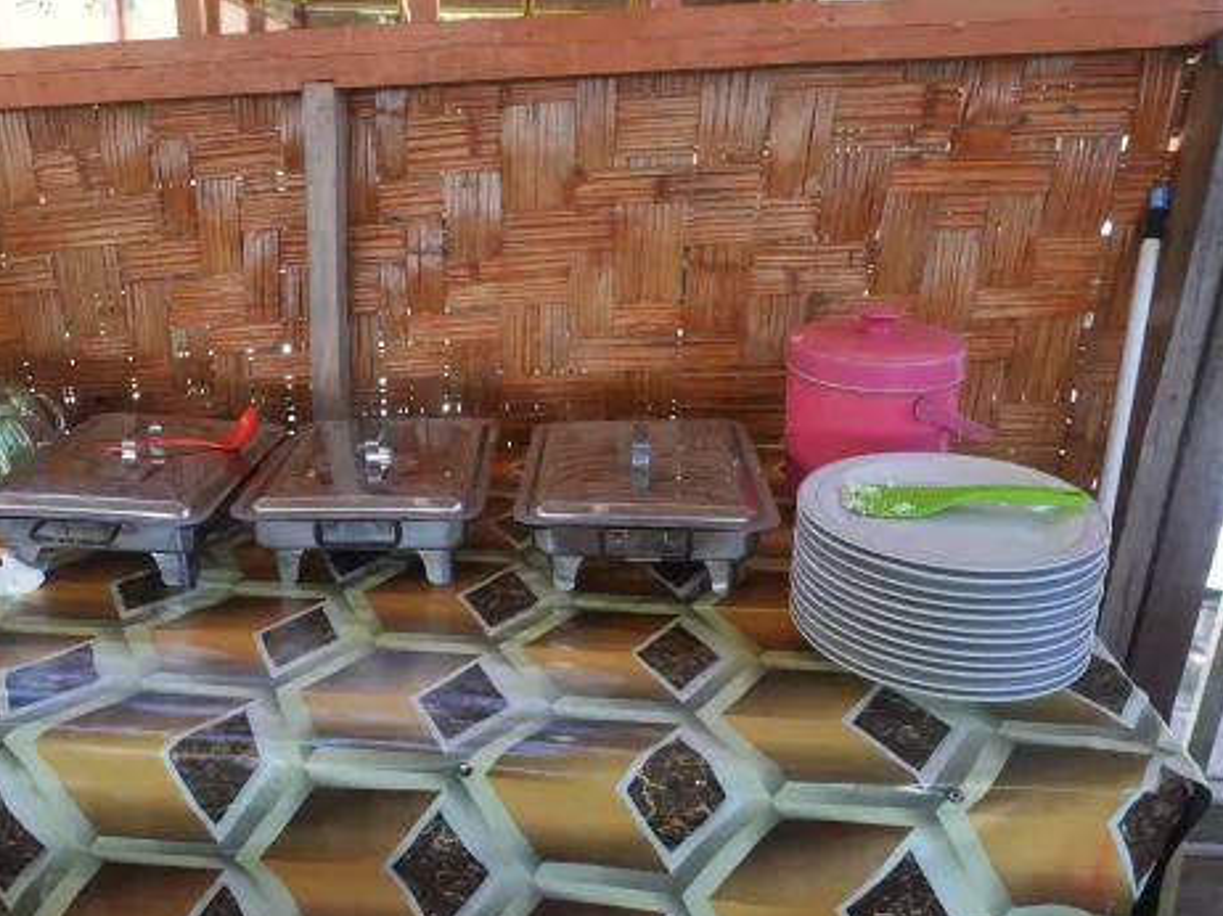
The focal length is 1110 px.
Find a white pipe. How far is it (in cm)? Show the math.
Position in the image: (1131, 353)
Opposite edges: (1107, 517), (1160, 189)
Size in pixels = sqrt((1160 - 1107)^2 + (517 - 189)^2) = 332 px
Real size ≈ 41.7 cm
Distance from the camera = focal length * real size / size in pixels = 1110 * 41.7 / 332 = 139.4 cm
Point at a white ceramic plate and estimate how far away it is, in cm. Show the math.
Position in the image: (946, 578)
Opposite edges: (795, 546), (1099, 578)
Size in pixels = sqrt((1099 - 795)^2 + (578 - 546)^2) = 306 px
Real size ≈ 27.6 cm
Distance from the camera = focal length * real size / size in pixels = 1110 * 27.6 / 306 = 100.1 cm
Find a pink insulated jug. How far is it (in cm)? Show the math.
Position in the image: (872, 390)
Opposite edges: (784, 414), (964, 366)
Size in pixels = sqrt((964 - 784)^2 + (414 - 366)^2) = 186 px
Real size ≈ 21.2 cm
Distance from the camera = focal length * real size / size in pixels = 1110 * 21.2 / 186 = 126.5 cm
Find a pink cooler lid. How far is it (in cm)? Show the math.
Position in the image: (877, 353)
Opposite edges: (790, 348), (964, 358)
Size in pixels = sqrt((964 - 790)^2 + (358 - 348)^2) = 174 px
Real size ≈ 19.8 cm
Distance from the camera = focal length * real size / size in pixels = 1110 * 19.8 / 174 = 126.3 cm
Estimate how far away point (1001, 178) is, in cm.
143.7
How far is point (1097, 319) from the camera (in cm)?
148.4
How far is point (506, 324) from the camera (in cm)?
156.5
